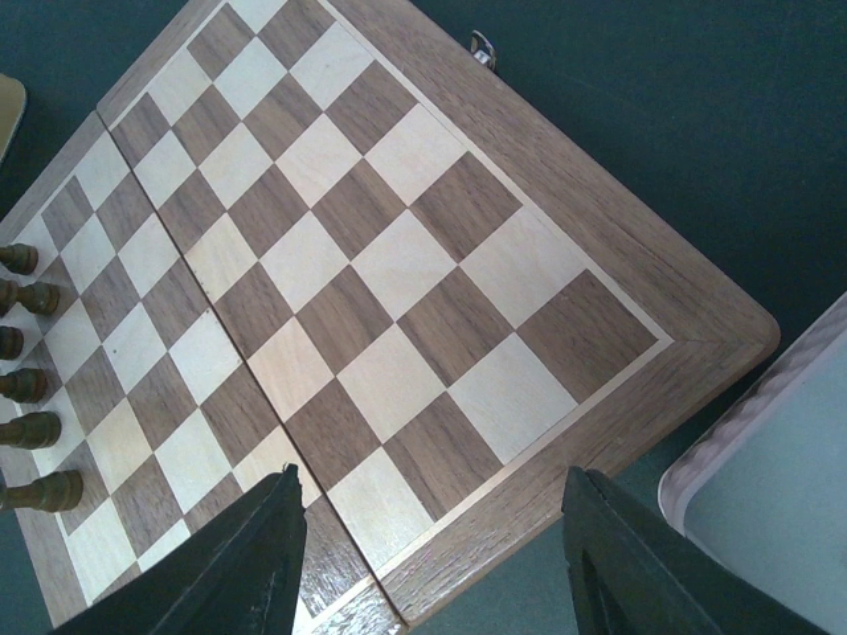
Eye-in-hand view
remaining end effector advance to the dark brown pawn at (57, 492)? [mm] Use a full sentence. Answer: The approach-axis offset between the TCP and the dark brown pawn at (57, 492) is 88 millimetres.
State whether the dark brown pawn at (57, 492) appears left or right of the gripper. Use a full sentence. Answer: To center on the dark brown pawn at (57, 492), the arm must translate left.
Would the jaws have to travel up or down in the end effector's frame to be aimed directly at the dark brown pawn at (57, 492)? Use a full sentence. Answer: For pointing at the dark brown pawn at (57, 492), the required vertical shift in gripper coordinates is down.
